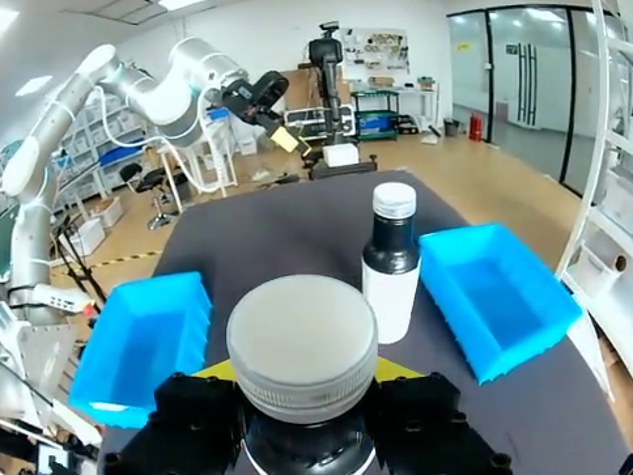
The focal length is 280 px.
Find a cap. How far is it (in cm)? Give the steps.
Position in the image: (394, 198)
Edges: (373, 200), (415, 200)
Size in pixels = 415 - 373 = 42 px
Physical size ~ 3.8 cm
Distance = focal length * physical size / size in pixels = 280 * 3.8 / 42 = 25.3 cm
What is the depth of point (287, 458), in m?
0.08
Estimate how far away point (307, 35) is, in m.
3.17
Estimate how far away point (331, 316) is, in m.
0.08
